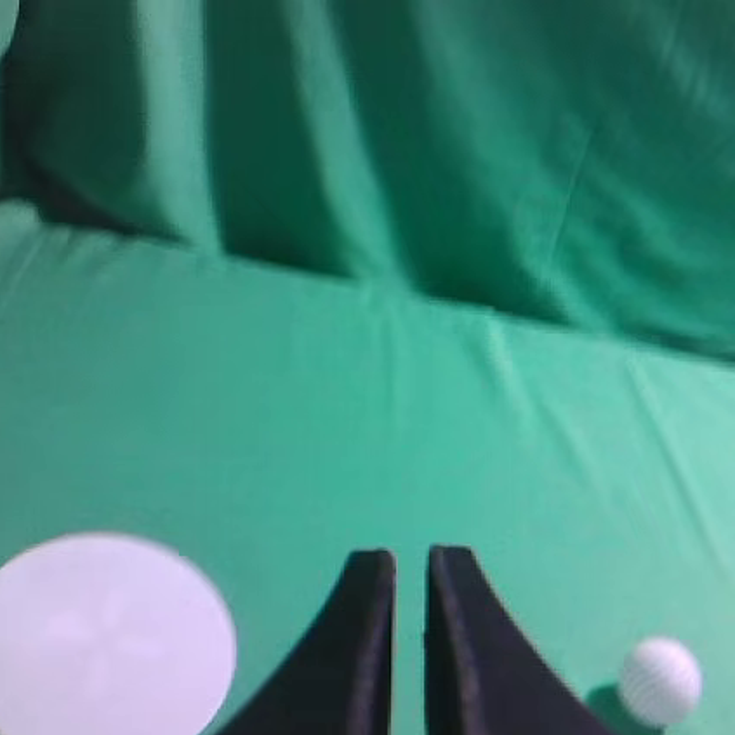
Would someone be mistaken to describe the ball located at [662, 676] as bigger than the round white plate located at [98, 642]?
Yes
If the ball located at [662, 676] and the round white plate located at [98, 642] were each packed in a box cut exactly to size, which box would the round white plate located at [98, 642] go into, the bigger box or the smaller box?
The bigger box
